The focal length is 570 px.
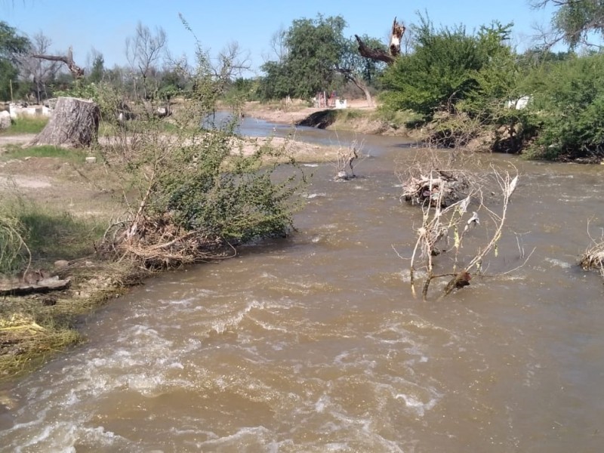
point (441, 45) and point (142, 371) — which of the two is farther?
point (441, 45)

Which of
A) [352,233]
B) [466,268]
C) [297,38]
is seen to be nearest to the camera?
[466,268]

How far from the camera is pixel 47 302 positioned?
623 cm

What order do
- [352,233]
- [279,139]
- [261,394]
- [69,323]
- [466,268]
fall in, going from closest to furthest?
[261,394]
[69,323]
[466,268]
[352,233]
[279,139]

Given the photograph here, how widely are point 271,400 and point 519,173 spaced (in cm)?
1425

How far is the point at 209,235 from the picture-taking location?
828cm

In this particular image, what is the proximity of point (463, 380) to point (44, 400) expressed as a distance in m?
3.54

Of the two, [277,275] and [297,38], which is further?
[297,38]

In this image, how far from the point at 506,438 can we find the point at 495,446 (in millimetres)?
147

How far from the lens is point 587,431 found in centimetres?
432

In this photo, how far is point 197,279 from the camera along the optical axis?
24.8 feet

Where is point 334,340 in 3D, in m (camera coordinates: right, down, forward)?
(0.33, 1.16, 5.80)

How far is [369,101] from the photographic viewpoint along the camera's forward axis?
46000 millimetres

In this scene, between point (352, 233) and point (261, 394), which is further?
point (352, 233)

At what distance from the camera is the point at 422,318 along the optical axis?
6.30 m

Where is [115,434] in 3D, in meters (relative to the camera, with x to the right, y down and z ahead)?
(-1.38, 1.55, 4.23)

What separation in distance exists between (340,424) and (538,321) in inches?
121

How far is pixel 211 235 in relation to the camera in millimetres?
8359

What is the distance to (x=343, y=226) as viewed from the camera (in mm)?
10531

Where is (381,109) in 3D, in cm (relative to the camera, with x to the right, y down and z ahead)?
(397, -581, 2838)

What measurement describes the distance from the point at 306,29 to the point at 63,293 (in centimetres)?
3802

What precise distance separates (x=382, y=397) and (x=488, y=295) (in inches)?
112

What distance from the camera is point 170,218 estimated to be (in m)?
7.99
